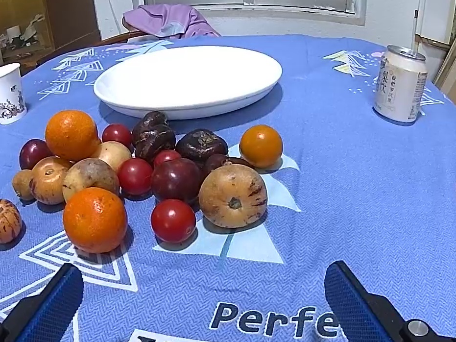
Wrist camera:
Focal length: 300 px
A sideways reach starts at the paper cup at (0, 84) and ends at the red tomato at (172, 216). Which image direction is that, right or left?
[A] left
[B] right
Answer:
[B] right
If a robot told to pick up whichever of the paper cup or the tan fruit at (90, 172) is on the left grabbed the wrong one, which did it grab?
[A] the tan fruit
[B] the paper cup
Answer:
[A] the tan fruit
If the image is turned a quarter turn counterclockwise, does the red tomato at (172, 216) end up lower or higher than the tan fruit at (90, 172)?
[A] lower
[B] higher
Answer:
[B] higher
